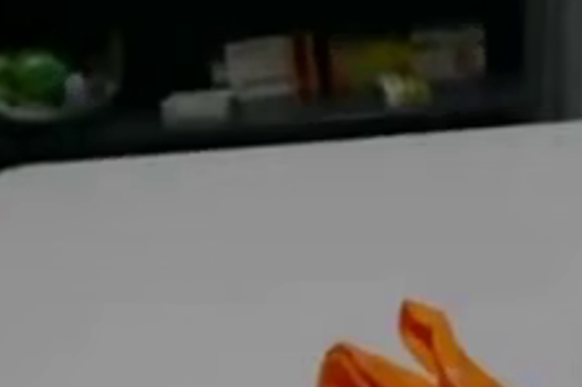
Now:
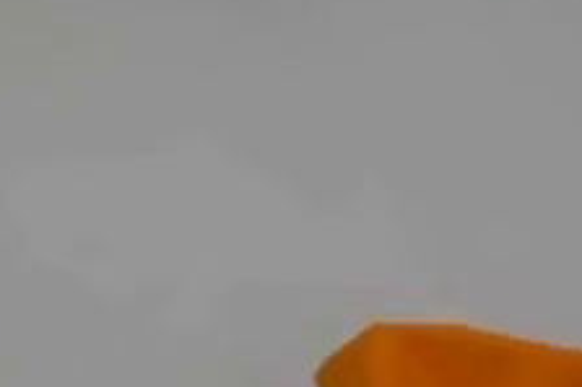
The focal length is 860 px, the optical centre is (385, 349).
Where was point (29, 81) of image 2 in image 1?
[231, 325]
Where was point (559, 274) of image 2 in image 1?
out of view
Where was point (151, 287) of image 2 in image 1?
out of view
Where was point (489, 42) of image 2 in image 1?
out of view
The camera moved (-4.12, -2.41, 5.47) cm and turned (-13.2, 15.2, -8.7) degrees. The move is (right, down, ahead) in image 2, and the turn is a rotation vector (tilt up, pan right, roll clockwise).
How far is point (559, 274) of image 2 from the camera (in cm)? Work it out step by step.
Match in image 1: out of view, so can't triangulate
Depth by eye ≈ 35.6 cm
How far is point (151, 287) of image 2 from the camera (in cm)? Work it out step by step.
Match in image 1: out of view, so can't triangulate
Depth by eye ≈ 30.4 cm
